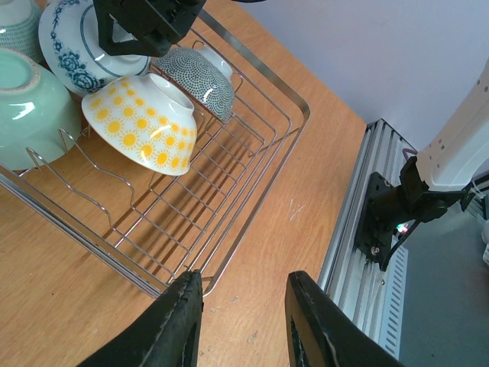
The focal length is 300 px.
### The green bowl near column 38, row 106 should sit in the middle of the final image. Trimming is not allowed, only adding canvas: which side, right or left?
Left

### Which half of a non-mirrored copy of this photo contains the part of the green bowl near column 38, row 106, right or left?
Left

